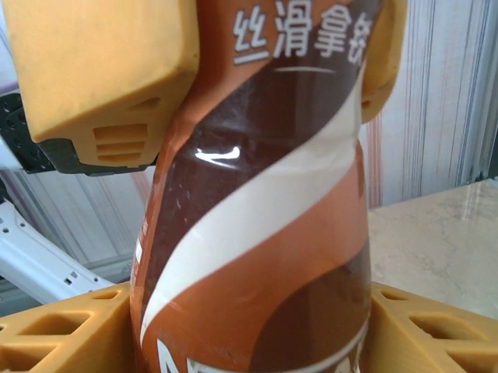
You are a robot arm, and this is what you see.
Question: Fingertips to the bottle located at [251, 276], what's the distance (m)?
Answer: About 0.05 metres from the bottle located at [251, 276].

